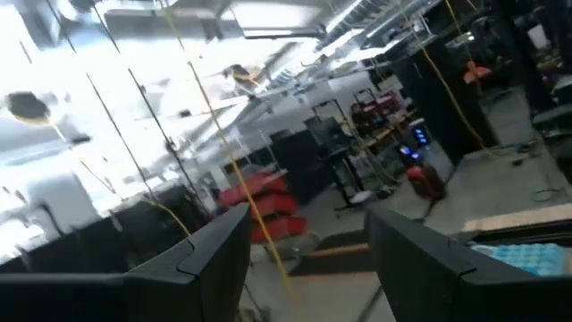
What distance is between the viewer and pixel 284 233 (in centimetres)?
379.9

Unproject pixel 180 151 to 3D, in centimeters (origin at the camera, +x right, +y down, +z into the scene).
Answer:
(-142.7, -16.3, 381.4)

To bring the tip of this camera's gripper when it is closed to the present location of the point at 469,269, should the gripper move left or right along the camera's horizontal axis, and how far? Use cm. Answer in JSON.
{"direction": "right", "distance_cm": 2.7}

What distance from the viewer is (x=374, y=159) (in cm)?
471.7

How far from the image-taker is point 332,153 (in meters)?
4.167

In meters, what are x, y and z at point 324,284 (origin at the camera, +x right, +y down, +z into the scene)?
(0.341, 1.126, 2.693)

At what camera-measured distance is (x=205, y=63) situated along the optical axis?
392.6 centimetres

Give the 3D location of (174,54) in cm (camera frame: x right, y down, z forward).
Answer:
(-144.3, -139.5, 366.0)

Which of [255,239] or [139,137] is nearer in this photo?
[139,137]

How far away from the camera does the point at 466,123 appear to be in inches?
138.35

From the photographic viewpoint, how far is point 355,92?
16.225 feet

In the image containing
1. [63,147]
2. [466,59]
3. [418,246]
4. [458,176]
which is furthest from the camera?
[466,59]

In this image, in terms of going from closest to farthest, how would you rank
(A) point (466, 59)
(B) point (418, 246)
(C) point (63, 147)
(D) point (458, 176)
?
1. (B) point (418, 246)
2. (C) point (63, 147)
3. (D) point (458, 176)
4. (A) point (466, 59)

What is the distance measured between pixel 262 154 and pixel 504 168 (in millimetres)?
3022

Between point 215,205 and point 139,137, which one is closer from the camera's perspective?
point 139,137

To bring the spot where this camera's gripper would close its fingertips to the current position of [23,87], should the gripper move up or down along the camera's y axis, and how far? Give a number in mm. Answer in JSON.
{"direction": "up", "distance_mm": 781}

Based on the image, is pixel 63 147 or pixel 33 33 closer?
pixel 33 33

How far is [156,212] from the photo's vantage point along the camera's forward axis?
2.476 metres

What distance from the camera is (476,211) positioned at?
2532mm

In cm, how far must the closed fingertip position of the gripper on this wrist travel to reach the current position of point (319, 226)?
450.2

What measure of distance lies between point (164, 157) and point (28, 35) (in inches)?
68.69

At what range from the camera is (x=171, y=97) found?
377.6 cm

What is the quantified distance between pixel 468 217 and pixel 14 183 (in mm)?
4267

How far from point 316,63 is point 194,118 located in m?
2.183

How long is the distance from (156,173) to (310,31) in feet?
10.145

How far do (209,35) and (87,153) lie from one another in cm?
207.5

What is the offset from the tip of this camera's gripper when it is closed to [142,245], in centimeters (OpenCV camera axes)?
(-123.8, 66.7, 231.5)
